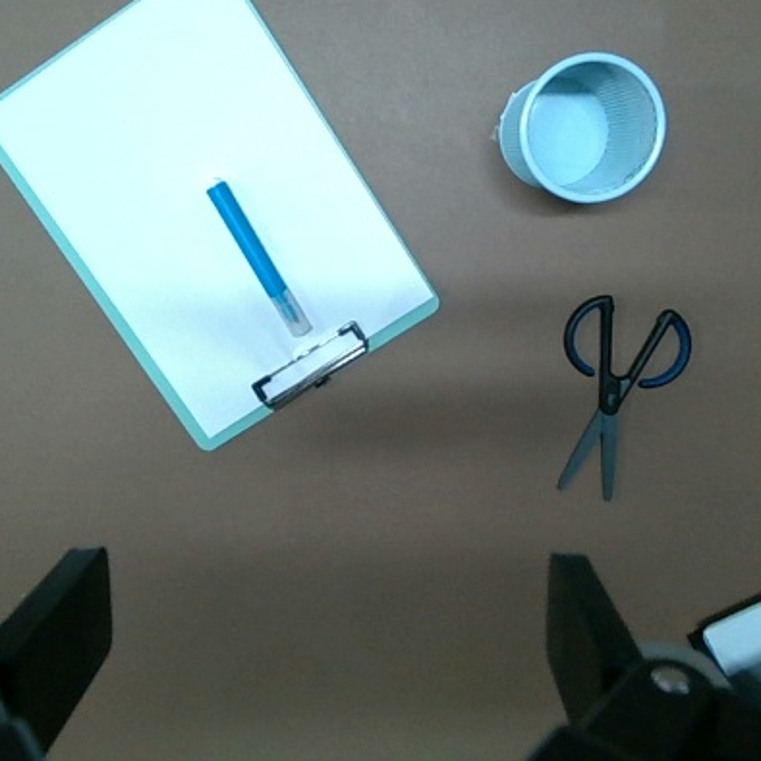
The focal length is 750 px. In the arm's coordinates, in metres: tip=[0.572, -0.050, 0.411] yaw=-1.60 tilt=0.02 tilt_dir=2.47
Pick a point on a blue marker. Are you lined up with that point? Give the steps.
Blue marker: at (223, 199)
Spot straight below the gripper: (371, 309)
Error right in the image ≈ -0.106 m
Error up in the image ≈ 0.084 m
Image right, in the arm's axes = (cos(yaw), sin(yaw)) = (cos(-1.60), sin(-1.60)) = (-0.029, -1.000)
Image up, in the arm's axes = (-sin(yaw), cos(yaw)) = (1.000, -0.029)
Move = error right × image right + error up × image up = -0.106 × (-0.029, -1.000) + 0.084 × (1.000, -0.029) = (0.087, 0.104) m
Goal = tip + move = (0.572, -0.050) + (0.087, 0.104) = (0.659, 0.054) m
Length of the move = √(0.087² + 0.104²) = 0.136 m
Lined up (within 0.02 m)? 0.136 ≥ 0.02, so no
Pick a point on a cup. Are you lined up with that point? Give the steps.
Cup: at (580, 132)
Spot straight below the gripper: (371, 309)
Error right in the image ≈ 0.154 m
Error up in the image ≈ 0.129 m
Image right, in the arm's axes = (cos(yaw), sin(yaw)) = (cos(-1.60), sin(-1.60)) = (-0.029, -1.000)
Image up, in the arm's axes = (-sin(yaw), cos(yaw)) = (1.000, -0.029)
Move = error right × image right + error up × image up = 0.154 × (-0.029, -1.000) + 0.129 × (1.000, -0.029) = (0.125, -0.158) m
Goal = tip + move = (0.572, -0.050) + (0.125, -0.158) = (0.697, -0.208) m
Length of the move = √(0.125² + (-0.158)²) = 0.201 m
Lined up (within 0.02 m)? 0.201 ≥ 0.02, so no
